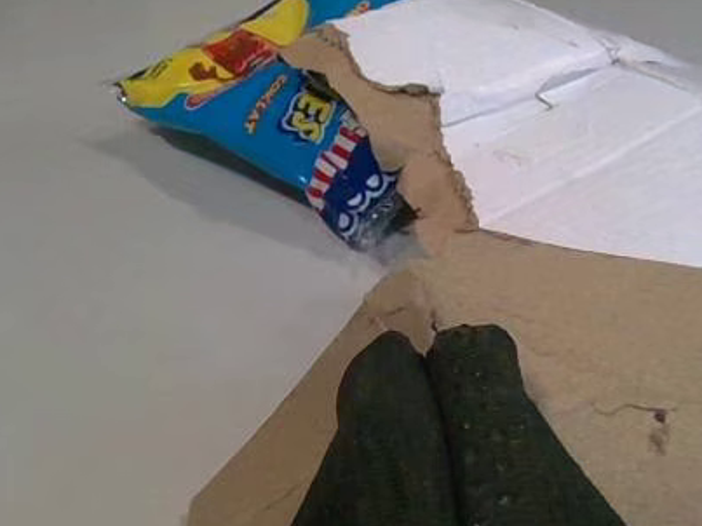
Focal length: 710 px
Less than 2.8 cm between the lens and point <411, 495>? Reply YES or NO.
NO.

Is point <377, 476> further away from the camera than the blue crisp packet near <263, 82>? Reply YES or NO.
NO.

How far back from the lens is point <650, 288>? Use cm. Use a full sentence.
The distance from the camera to point <650, 288> comes out to 13.4 cm.

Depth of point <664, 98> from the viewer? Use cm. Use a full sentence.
In camera coordinates, point <664, 98> has a depth of 21.6 cm.

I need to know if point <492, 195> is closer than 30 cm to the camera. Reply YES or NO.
YES.

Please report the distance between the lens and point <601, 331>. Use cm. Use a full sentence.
Point <601, 331> has a depth from the camera of 12.2 cm.

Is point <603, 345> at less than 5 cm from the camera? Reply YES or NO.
NO.

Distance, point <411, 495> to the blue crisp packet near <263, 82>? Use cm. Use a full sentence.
The vector from point <411, 495> to the blue crisp packet near <263, 82> has a length of 20.8 cm.

